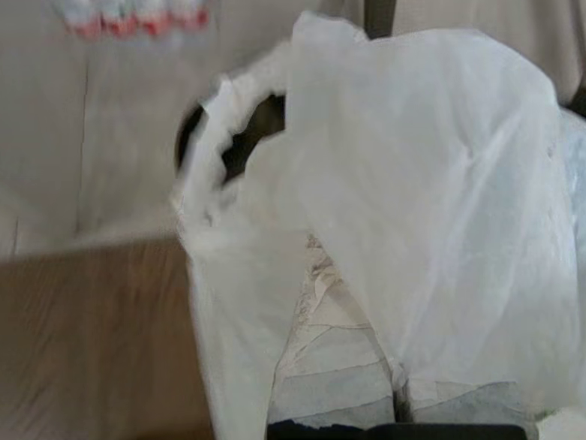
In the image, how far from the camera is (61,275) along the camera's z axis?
79.4 centimetres

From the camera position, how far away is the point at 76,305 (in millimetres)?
773

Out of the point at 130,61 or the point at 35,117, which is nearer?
the point at 35,117

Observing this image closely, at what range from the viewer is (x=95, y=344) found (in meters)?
0.747

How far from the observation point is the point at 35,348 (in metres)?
0.754

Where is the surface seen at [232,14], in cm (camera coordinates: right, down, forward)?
(-11.7, -40.4, 97.0)

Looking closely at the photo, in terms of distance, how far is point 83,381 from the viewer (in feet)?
2.388

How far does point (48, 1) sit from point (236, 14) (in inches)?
12.84

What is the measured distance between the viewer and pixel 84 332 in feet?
2.477

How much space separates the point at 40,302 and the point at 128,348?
0.164m

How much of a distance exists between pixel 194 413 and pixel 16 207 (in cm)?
37.5

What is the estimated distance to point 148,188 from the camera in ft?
2.748

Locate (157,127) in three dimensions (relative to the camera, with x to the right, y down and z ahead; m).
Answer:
(-0.238, -0.164, 0.885)

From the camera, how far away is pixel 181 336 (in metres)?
0.739

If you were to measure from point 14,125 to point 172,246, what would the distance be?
0.906 feet

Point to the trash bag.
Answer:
(449,199)
